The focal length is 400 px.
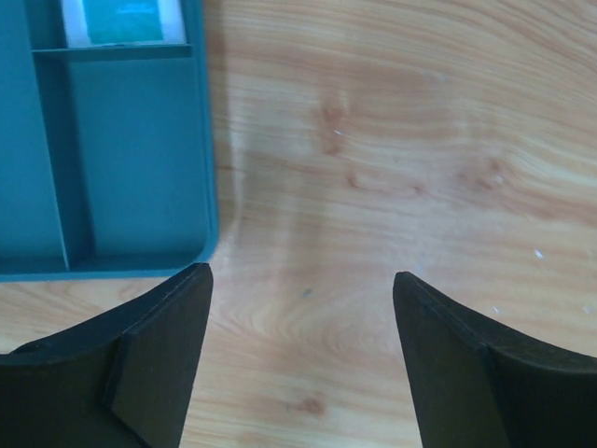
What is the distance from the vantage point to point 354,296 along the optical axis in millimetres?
232

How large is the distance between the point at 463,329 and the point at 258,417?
19.8 cm

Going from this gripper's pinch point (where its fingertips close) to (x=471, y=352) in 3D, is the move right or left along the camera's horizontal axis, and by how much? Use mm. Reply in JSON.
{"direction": "right", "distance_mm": 34}

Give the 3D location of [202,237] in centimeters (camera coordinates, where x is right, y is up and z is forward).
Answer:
(-5.3, -0.8, 22.4)

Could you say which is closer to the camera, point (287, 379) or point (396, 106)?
point (396, 106)

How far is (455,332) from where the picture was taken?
8.7 centimetres

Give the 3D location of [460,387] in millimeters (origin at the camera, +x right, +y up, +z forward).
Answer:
(34, -35, 84)

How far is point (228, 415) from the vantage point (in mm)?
249

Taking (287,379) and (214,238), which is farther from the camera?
(287,379)

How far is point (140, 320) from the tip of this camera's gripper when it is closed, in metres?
0.068

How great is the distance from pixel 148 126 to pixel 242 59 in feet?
0.197

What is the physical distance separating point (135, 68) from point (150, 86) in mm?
11

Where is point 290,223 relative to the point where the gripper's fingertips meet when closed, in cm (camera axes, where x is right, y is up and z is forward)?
(-0.5, 2.0, 7.4)

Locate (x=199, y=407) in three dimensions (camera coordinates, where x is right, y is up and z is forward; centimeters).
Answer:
(-6.2, -11.4, 24.8)

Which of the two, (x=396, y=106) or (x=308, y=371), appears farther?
(x=308, y=371)

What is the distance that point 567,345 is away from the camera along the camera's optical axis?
0.239 metres

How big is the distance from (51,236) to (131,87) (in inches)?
3.73

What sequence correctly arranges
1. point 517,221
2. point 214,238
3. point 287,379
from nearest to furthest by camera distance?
point 214,238
point 517,221
point 287,379

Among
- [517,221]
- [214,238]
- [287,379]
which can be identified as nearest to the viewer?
[214,238]

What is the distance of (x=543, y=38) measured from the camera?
20.3cm

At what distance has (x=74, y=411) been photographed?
0.062m

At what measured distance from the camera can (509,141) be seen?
21.4 cm

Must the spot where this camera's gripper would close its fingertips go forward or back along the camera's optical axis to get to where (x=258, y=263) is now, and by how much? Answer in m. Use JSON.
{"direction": "forward", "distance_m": 0.079}

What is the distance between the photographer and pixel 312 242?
0.226 meters

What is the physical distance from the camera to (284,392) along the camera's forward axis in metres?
0.246

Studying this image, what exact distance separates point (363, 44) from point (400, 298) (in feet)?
0.441

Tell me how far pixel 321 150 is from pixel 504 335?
0.486 feet
